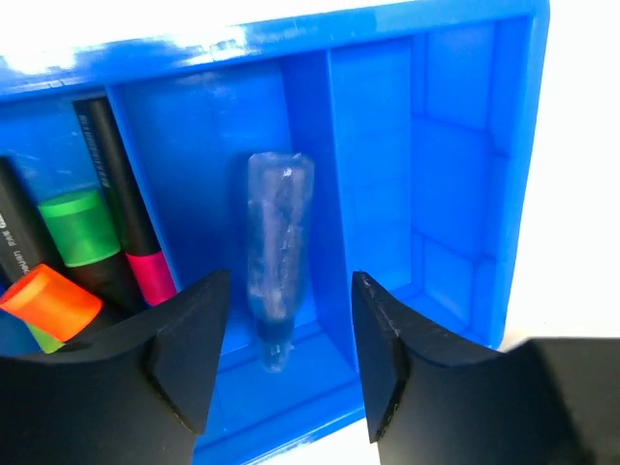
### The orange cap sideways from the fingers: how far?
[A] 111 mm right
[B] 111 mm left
[B]

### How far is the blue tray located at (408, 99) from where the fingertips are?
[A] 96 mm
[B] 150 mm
[B]

